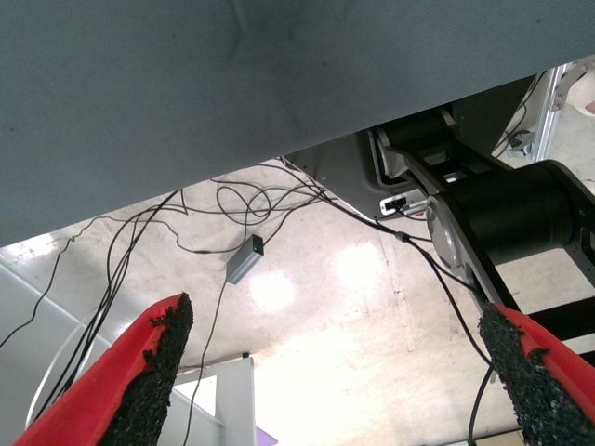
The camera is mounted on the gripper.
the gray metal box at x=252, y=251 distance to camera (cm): 137.6
